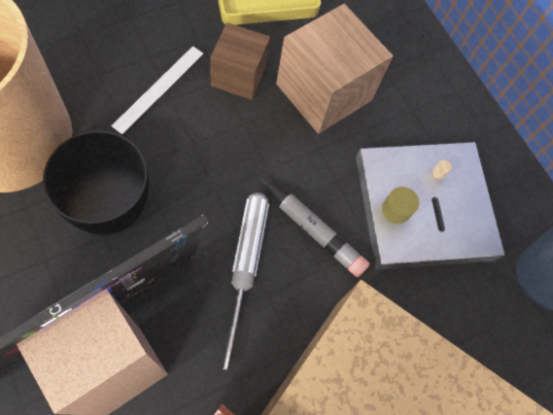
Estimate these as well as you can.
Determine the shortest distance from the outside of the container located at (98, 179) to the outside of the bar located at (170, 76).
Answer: 17 millimetres
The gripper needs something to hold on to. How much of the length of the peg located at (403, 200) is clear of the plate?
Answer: 15 millimetres
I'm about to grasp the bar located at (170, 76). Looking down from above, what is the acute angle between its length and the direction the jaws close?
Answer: 51°
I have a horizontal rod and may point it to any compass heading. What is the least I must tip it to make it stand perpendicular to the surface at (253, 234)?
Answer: 82°
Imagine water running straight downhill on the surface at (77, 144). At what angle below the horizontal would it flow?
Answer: 87°
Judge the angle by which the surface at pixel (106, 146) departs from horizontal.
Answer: 83°
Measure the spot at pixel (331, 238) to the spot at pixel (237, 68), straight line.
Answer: 131 millimetres
